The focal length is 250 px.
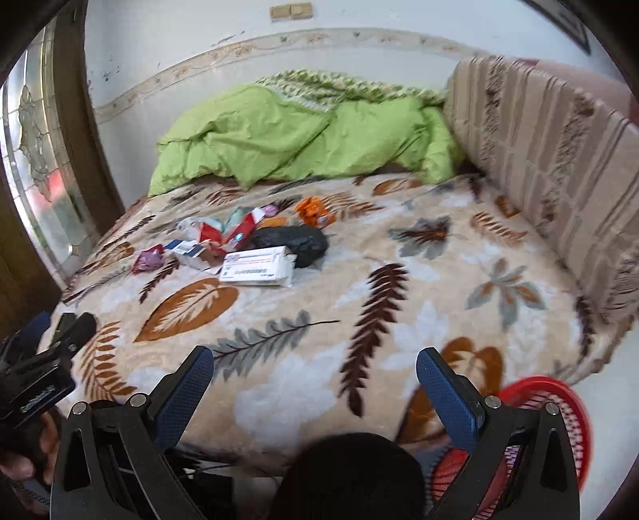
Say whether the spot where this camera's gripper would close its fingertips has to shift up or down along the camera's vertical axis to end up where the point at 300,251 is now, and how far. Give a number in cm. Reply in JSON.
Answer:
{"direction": "up", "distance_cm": 7.3}

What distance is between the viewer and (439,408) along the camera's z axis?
0.082m

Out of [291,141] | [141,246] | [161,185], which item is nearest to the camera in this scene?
[141,246]

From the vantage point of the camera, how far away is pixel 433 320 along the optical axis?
0.274 m

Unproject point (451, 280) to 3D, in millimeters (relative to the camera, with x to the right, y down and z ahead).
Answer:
(201, 6, 322)

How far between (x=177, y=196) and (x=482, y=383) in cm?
90.1

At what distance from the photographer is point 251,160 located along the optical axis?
63.4cm

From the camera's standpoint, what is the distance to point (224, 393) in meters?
0.236

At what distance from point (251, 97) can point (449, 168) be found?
66.1 centimetres

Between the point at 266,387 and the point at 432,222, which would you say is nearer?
the point at 266,387

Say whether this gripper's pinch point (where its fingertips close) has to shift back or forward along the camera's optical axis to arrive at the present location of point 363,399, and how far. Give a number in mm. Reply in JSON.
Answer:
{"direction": "forward", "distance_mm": 96}

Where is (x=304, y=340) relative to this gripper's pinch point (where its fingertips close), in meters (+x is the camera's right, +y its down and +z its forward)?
(-0.013, 0.038, 0.151)

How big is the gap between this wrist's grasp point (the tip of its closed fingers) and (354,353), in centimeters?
14.5

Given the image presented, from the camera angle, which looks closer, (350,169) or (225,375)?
(225,375)

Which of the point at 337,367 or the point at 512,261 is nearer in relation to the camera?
the point at 337,367

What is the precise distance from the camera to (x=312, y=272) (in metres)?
0.375

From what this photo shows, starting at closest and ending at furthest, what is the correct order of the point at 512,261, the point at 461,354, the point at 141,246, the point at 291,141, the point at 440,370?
the point at 440,370, the point at 461,354, the point at 512,261, the point at 141,246, the point at 291,141

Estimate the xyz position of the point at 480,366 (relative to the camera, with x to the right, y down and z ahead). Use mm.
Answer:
(190, 104, 222)

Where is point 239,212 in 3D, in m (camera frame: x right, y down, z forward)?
(-0.153, -0.128, 0.464)

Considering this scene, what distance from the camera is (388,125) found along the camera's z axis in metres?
0.610

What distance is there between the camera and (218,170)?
25.36 inches

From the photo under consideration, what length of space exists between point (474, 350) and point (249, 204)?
56.9cm

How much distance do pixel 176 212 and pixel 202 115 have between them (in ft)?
1.142

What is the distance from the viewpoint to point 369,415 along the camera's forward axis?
21.5 cm

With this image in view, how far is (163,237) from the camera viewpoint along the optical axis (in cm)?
50.9

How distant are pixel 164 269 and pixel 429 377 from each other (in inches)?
18.82

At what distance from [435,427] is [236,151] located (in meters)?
0.759
